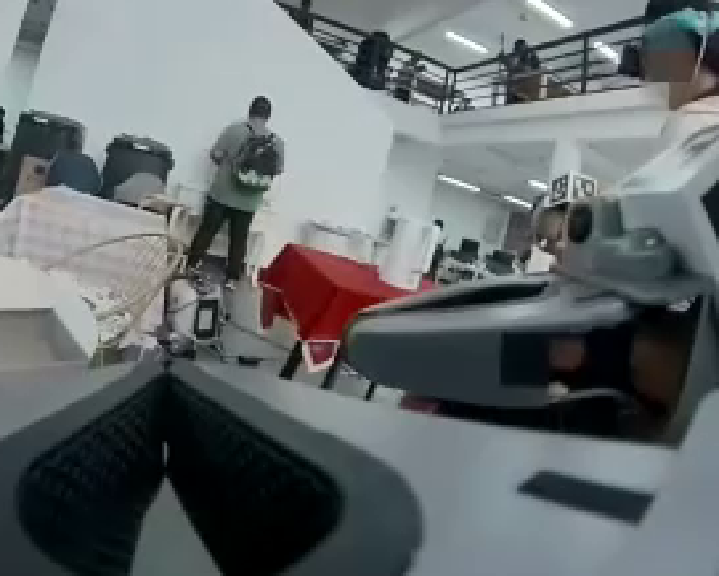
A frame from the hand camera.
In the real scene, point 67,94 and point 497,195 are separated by 8.0 meters, point to point.
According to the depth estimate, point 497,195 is 8.6 meters from the camera.
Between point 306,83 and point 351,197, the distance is 1.4 meters.
